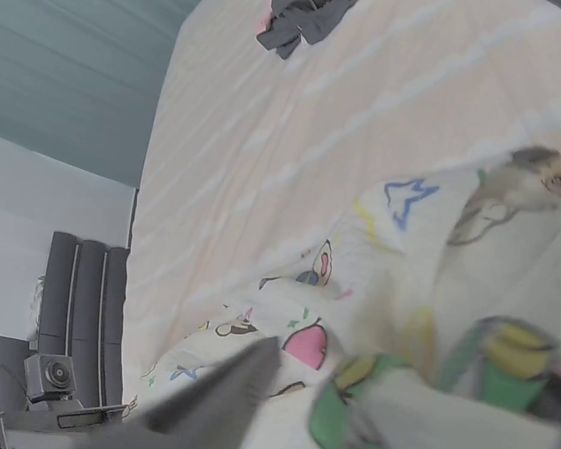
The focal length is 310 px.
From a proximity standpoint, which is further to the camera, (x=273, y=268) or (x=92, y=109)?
(x=92, y=109)

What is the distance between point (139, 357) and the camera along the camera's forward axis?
1.668ft

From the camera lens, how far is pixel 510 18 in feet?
0.485

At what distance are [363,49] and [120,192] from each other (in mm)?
2294

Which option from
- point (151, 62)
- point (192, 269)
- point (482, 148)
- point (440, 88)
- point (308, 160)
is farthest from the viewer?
point (151, 62)

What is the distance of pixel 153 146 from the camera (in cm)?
78.1

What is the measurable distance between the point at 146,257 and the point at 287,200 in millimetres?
402

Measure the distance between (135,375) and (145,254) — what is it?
8.33 inches

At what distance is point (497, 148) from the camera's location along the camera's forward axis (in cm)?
14.6

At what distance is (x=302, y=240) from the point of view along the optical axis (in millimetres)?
258

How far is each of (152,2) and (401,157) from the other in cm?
154.2

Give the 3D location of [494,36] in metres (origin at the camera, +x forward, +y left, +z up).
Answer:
(0.157, -0.144, 0.131)

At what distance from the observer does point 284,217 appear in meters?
0.282

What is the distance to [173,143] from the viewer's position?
632 millimetres

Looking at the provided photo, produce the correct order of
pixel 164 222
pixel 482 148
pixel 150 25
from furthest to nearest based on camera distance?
pixel 150 25
pixel 164 222
pixel 482 148

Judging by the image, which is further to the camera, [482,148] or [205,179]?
[205,179]

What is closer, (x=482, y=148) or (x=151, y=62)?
(x=482, y=148)

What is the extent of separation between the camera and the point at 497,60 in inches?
6.05

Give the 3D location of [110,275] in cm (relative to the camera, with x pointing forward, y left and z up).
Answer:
(193.3, 107.3, -33.3)

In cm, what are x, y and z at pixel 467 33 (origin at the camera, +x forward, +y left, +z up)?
(17.4, -13.3, 14.2)

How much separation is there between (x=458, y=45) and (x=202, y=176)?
14.69 inches

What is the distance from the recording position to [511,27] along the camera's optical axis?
146mm
